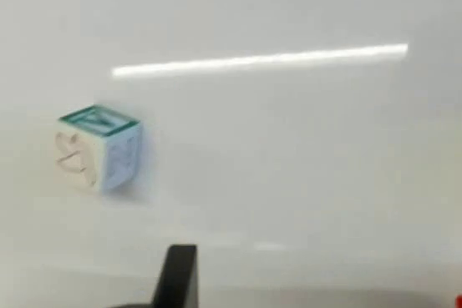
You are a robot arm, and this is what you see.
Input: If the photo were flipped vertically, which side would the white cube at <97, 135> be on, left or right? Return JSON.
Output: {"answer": "left"}
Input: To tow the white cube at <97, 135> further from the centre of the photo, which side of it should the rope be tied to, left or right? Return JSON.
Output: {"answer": "left"}
